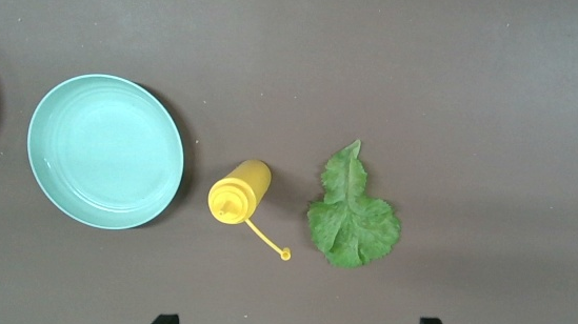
- Check whether the mint green plate measures more than 10 cm from side to side.
a. No b. Yes
- b
